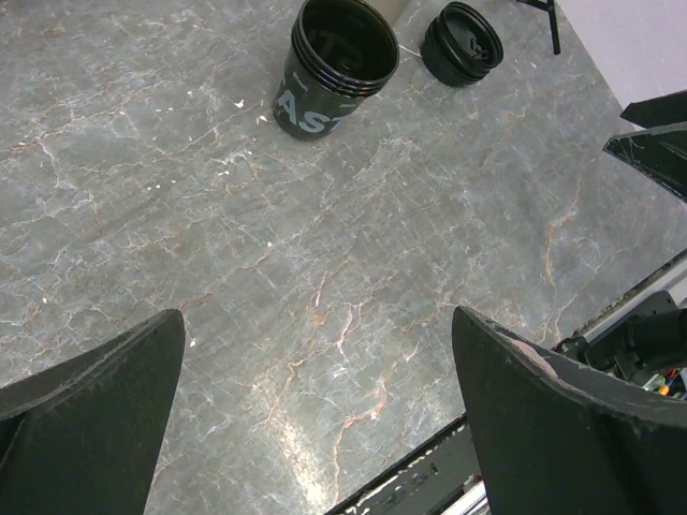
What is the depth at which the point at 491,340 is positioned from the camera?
11.5 centimetres

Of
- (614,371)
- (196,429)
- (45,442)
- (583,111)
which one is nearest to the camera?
(45,442)

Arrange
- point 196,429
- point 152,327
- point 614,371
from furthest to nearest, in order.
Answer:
point 614,371 > point 196,429 > point 152,327

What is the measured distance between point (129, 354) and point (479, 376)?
0.288 ft

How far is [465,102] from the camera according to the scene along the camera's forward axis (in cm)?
57.5

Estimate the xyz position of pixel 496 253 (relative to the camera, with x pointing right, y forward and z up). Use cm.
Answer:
(16.7, 51.6, 0.4)

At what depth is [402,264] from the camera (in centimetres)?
45.6

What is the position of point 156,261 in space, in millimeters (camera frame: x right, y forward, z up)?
(-147, 355, -3)

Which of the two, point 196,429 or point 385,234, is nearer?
point 196,429

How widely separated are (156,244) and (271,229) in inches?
3.84

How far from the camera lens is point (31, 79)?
1.171 ft

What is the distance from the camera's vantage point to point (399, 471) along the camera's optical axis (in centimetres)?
38.9

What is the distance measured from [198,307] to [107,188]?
118 millimetres

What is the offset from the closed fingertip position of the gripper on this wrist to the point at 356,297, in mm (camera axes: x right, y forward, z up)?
(21, 274, -17)

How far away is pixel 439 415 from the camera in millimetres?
421

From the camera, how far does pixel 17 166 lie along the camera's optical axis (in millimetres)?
333

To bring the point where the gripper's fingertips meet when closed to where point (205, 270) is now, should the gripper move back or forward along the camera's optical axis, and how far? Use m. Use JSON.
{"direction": "forward", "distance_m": 0.221}

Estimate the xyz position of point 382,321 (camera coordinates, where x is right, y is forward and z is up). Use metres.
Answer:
(0.035, 0.426, -0.058)

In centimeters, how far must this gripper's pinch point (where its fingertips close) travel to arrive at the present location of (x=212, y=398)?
22.9

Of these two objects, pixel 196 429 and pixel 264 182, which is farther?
pixel 264 182

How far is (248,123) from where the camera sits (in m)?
0.431

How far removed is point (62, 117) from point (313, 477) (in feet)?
1.139

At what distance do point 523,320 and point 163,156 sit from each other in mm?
393

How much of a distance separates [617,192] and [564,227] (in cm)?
14.2

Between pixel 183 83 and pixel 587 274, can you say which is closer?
pixel 183 83

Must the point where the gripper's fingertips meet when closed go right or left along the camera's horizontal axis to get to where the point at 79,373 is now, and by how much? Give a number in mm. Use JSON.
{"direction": "left", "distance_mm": 43}

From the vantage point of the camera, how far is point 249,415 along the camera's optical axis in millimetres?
349
